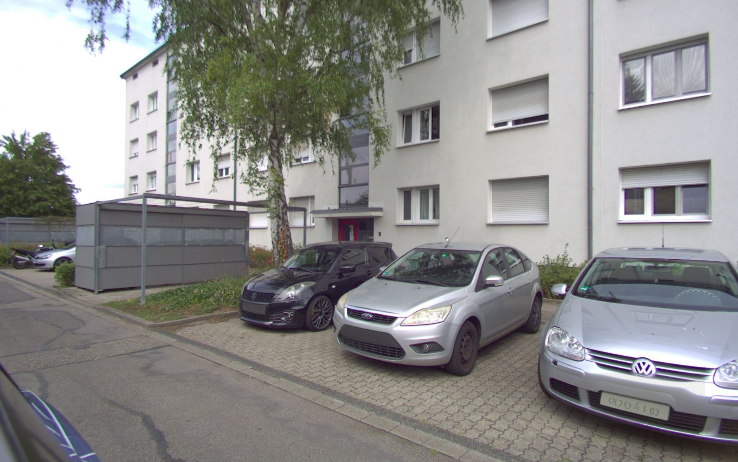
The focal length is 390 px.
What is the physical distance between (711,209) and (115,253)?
571 inches

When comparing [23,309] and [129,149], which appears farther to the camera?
[129,149]

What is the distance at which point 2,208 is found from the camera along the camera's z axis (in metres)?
22.3

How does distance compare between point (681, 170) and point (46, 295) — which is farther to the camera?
point (46, 295)

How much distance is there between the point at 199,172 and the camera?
75.2 feet

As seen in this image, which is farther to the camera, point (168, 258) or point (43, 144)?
point (43, 144)

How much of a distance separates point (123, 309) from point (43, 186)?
23227 millimetres

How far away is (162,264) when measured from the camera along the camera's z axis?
11.0 meters

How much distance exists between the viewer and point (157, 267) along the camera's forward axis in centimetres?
1087

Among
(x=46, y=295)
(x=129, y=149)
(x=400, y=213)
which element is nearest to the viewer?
(x=46, y=295)

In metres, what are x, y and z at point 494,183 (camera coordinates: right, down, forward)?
(3.86, -1.43, 11.97)

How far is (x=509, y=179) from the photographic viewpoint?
460 inches

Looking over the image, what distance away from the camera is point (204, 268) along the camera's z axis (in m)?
11.9

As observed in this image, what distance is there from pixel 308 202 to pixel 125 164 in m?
21.8

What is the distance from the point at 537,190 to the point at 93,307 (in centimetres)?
1147

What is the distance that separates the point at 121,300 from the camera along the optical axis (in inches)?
359

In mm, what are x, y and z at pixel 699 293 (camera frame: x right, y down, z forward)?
(3695, 677, 4396)

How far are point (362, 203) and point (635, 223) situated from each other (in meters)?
10.5

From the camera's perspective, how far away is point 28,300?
945 centimetres

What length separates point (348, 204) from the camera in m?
16.8

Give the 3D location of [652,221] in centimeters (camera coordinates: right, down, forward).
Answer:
(673, -22, 927)

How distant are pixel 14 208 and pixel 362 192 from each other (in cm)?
2153

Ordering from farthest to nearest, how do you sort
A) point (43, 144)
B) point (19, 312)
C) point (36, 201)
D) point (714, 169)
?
point (43, 144) → point (36, 201) → point (714, 169) → point (19, 312)
